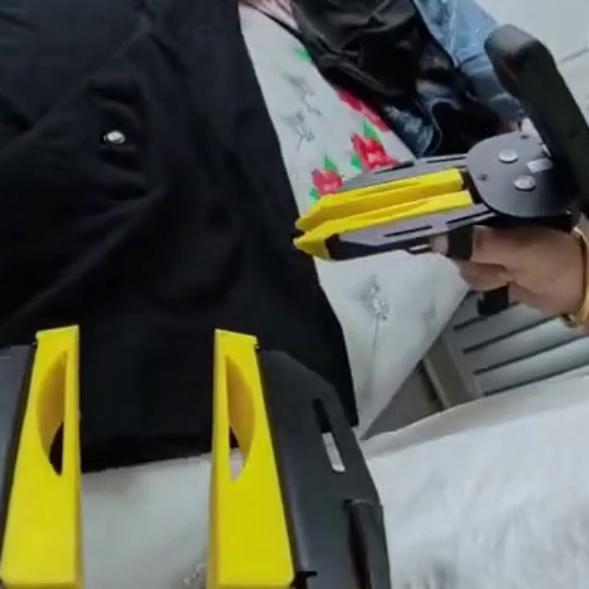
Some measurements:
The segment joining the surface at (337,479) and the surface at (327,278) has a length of 28 cm.
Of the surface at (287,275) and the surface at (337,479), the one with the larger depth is the surface at (287,275).
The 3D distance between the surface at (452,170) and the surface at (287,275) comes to 14 cm.
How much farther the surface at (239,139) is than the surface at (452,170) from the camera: 13 cm.
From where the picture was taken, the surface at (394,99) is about 66 cm away.
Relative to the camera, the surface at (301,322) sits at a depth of 31 cm.
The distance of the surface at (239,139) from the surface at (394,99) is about 41 cm.
